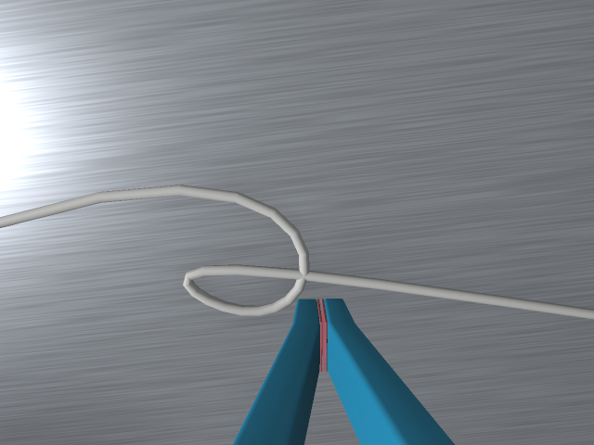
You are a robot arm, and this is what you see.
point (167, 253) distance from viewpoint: 16.7 centimeters
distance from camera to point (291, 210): 16.3 centimeters
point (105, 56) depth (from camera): 14.6 centimeters
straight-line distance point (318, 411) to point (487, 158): 14.7 centimeters
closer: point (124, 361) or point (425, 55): point (425, 55)
